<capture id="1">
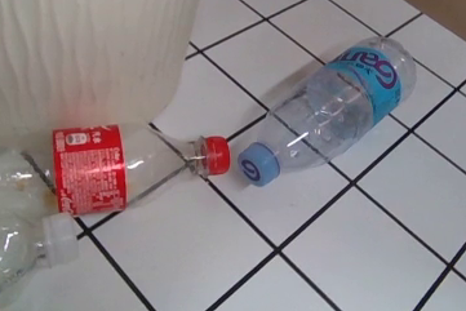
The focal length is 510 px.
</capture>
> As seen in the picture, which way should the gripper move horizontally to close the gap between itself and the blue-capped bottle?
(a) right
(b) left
(a)
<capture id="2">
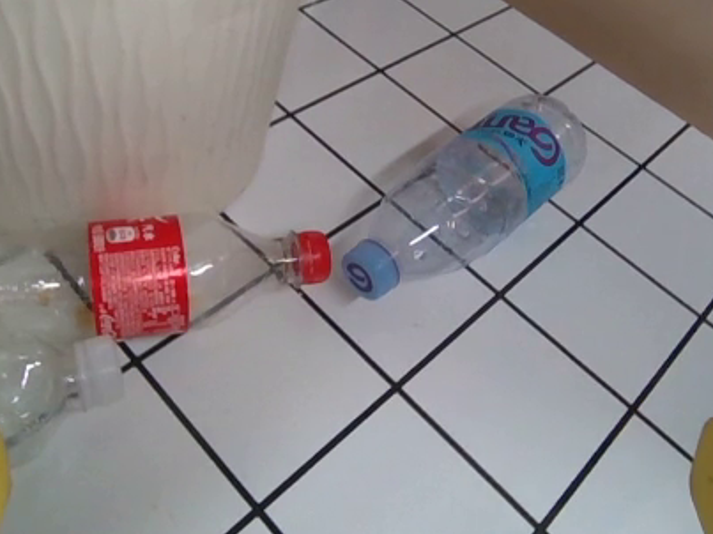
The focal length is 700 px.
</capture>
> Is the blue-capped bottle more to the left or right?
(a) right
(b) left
(a)
